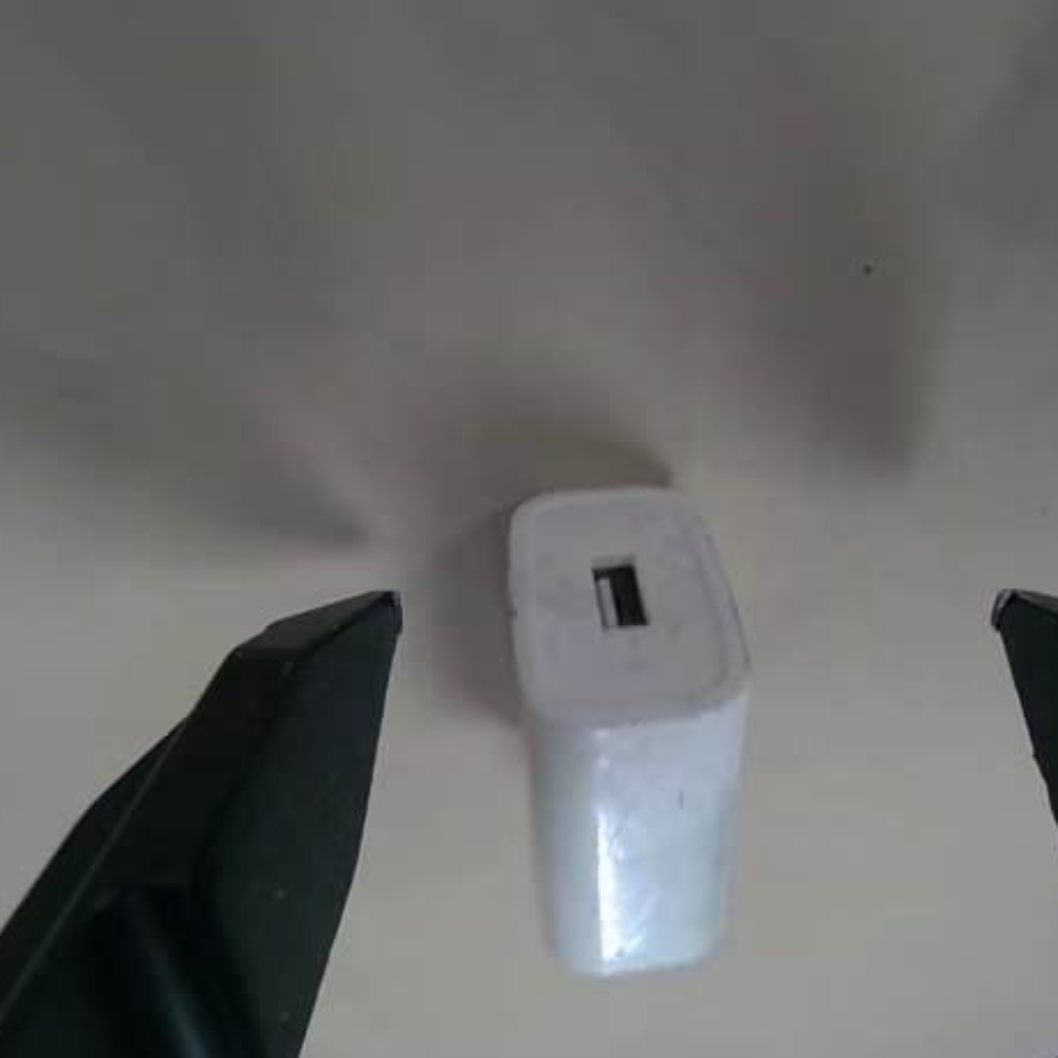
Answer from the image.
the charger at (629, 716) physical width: 2.3cm
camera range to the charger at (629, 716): 9.0cm
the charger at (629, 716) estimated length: 6.2cm
